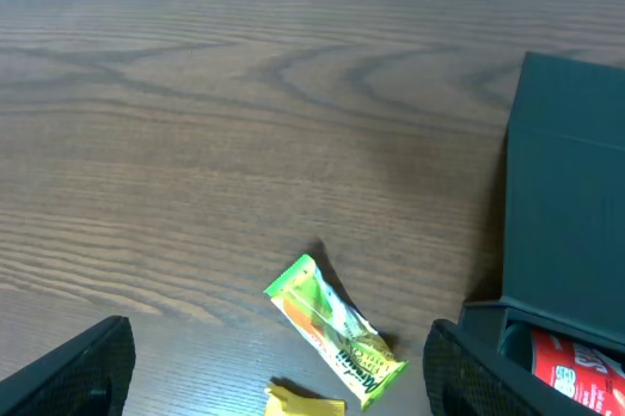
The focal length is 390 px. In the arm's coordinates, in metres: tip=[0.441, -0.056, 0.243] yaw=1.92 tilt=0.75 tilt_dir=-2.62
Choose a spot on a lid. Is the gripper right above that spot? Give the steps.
Lid: at (580, 210)
Spot straight below the gripper: (316, 321)
Error right in the image ≈ 0.198 m
Error up in the image ≈ 0.081 m
Image right, in the arm's axes = (cos(yaw), sin(yaw)) = (cos(1.92), sin(1.92)) = (-0.342, 0.940)
Image up, in the arm's axes = (-sin(yaw), cos(yaw)) = (-0.940, -0.342)
Move = error right · image right + error up · image up = 0.198 · (-0.342, 0.940) + 0.081 · (-0.940, -0.342) = (-0.144, 0.158) m
Target = tip + move = (0.441, -0.056) + (-0.144, 0.158) = (0.297, 0.102) m
Length of the move = √((-0.144)² + 0.158²) = 0.214 m
Lined up (within 0.02 m)? 0.214 ≥ 0.02, so no
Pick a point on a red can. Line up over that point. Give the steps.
Red can: at (610, 385)
Spot straight below the gripper: (316, 321)
Error right in the image ≈ 0.172 m
Error up in the image ≈ -0.033 m
Image right, in the arm's axes = (cos(yaw), sin(yaw)) = (cos(1.92), sin(1.92)) = (-0.342, 0.940)
Image up, in the arm's axes = (-sin(yaw), cos(yaw)) = (-0.940, -0.342)
Move = error right · image right + error up · image up = 0.172 · (-0.342, 0.940) + (-0.033) · (-0.940, -0.342) = (-0.028, 0.173) m
Target = tip + move = (0.441, -0.056) + (-0.028, 0.173) = (0.413, 0.117) m
Length of the move = √((-0.028)² + 0.173²) = 0.175 m
Lined up before moving (within 0.02 m)? 0.175 ≥ 0.02, so no
